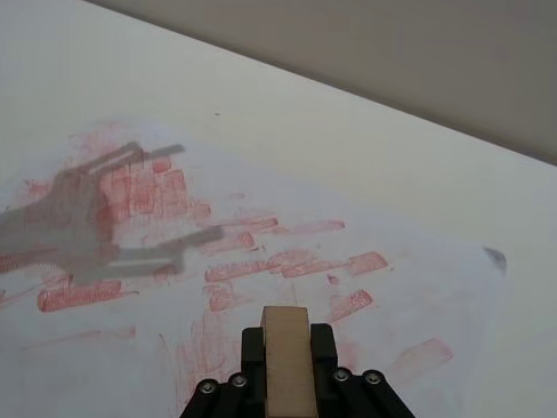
* **estimated 3D distance, point column 186, row 141 to point column 283, row 23:** 13.3 centimetres
* **point-to-point distance point column 370, row 401–point column 411, row 244:** 13.1 centimetres
* **dist point column 43, row 414 to point column 398, row 202:** 21.5 centimetres
* **point column 411, row 244 depth value:** 25.2 centimetres
